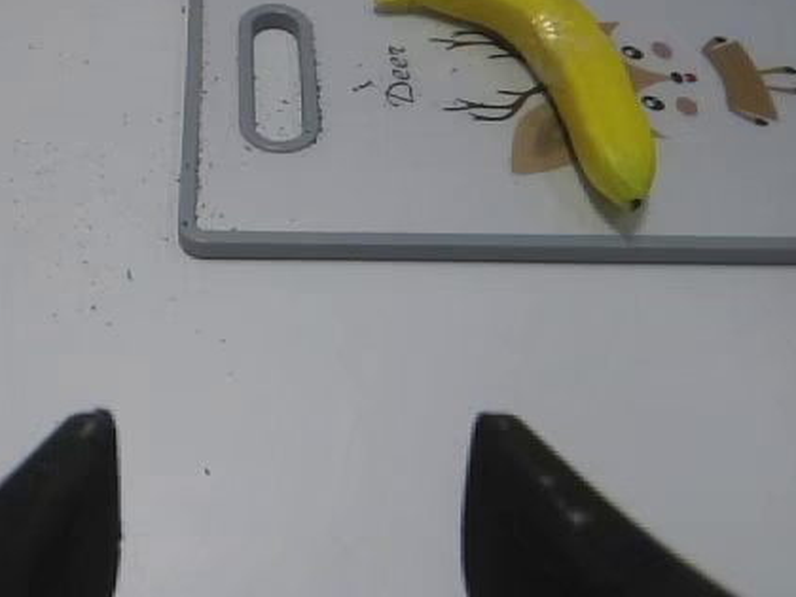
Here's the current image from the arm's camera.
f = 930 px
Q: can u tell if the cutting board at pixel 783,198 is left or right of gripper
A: Right
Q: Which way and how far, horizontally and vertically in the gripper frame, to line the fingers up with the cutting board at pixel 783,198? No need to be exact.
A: Right 0.23 m, down 0.06 m
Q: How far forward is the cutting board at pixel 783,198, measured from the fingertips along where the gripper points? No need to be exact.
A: 0.32 m
